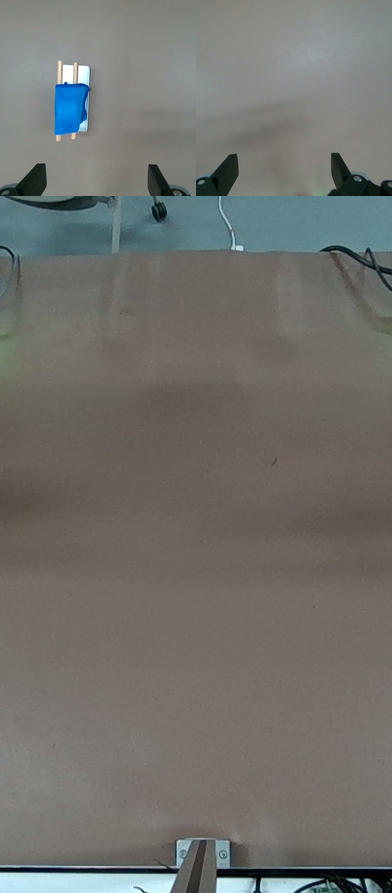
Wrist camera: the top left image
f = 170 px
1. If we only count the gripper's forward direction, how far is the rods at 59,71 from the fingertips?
13.9 inches along the approach axis.
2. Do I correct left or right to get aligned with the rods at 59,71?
Confirmed: left.
